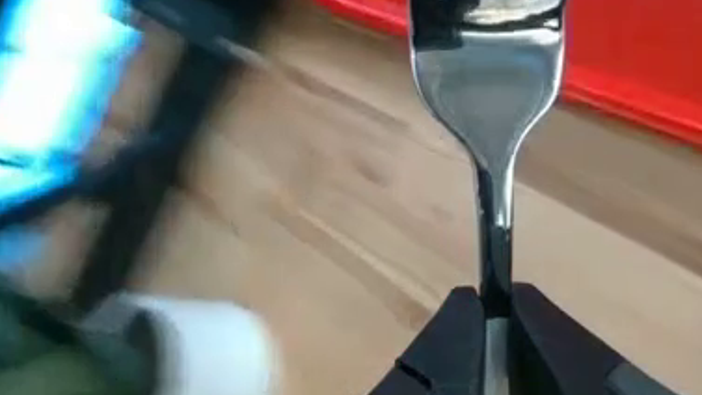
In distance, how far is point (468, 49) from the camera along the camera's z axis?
3.87 inches

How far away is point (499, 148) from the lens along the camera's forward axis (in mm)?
101

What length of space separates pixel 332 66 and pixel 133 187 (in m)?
0.210

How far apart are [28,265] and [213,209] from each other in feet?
0.814

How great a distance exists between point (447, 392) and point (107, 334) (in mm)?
344

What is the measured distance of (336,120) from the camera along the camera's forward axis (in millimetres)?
422

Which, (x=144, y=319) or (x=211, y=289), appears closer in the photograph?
(x=144, y=319)

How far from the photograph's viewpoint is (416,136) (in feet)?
1.232

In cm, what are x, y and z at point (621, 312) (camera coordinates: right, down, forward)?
(13.0, 5.5, 27.5)

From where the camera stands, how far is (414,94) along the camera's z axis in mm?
383

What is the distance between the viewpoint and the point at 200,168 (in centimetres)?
50.7

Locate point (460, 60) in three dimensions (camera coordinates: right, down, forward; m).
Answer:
(0.018, -0.023, 0.099)

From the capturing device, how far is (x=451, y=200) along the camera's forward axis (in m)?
0.349

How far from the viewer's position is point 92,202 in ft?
1.839

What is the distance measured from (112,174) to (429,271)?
31.0 cm

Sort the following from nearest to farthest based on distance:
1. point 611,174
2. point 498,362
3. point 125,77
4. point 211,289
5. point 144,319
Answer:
point 498,362 < point 611,174 < point 144,319 < point 211,289 < point 125,77

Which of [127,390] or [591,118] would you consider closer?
[591,118]

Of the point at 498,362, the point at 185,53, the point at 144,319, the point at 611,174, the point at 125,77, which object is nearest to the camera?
the point at 498,362

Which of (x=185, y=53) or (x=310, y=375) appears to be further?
(x=185, y=53)

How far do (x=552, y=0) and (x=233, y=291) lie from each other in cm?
38.8

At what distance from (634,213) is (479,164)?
213 millimetres

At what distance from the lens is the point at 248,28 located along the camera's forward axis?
489 millimetres

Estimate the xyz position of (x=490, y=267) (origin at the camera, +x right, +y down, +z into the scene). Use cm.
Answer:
(2.5, 1.2, 10.4)
